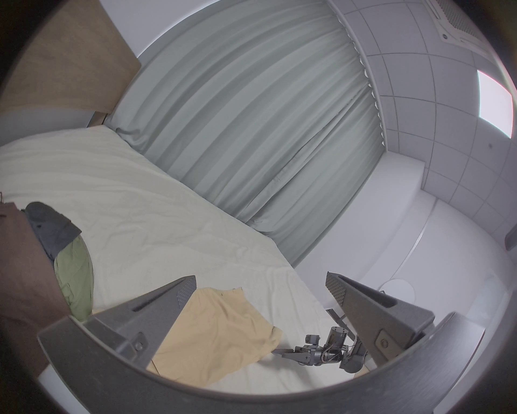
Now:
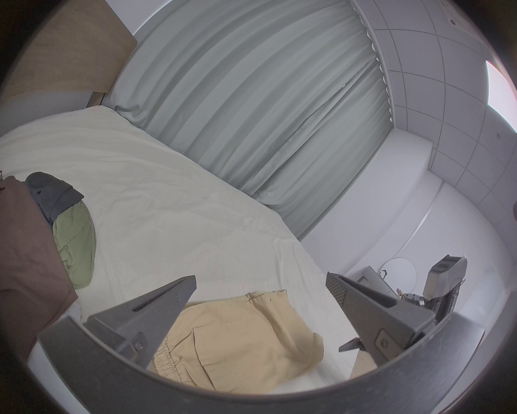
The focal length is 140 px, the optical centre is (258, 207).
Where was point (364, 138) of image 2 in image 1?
[357, 164]
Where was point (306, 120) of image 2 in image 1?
[300, 149]
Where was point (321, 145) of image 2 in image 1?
[315, 173]
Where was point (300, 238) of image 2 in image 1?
[294, 265]
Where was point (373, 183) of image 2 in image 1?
[367, 206]
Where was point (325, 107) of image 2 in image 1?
[319, 136]
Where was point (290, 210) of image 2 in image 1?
[284, 237]
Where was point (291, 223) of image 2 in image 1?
[286, 249]
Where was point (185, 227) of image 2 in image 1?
[178, 262]
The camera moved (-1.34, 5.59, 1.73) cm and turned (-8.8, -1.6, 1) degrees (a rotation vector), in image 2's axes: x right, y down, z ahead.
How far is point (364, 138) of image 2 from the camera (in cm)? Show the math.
In image 1: (357, 164)
Lens distortion: too large to triangulate
Estimated depth ≈ 153.9 cm
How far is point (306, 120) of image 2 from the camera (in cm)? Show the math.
In image 1: (300, 149)
Lens distortion: too large to triangulate
Estimated depth ≈ 115.4 cm
